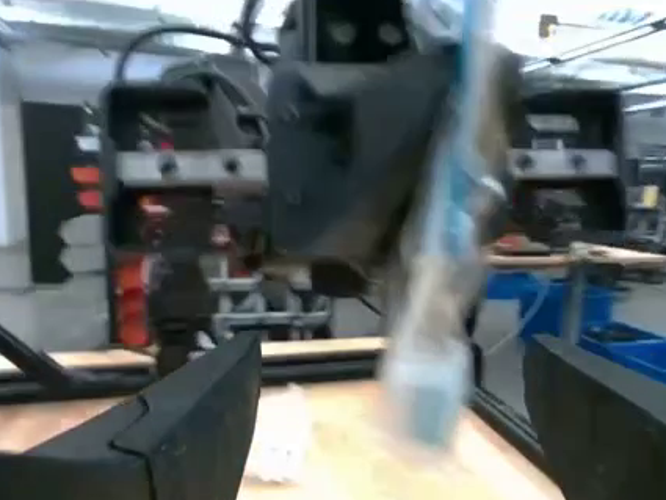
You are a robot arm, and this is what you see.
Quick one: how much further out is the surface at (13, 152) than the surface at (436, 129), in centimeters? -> The surface at (13, 152) sits 470.2 cm further back.
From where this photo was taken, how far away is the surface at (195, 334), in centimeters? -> Depth: 67.8 cm.
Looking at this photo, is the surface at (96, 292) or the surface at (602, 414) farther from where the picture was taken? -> That would be the surface at (96, 292).
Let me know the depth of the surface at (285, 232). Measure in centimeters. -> About 15.5 cm from the camera.
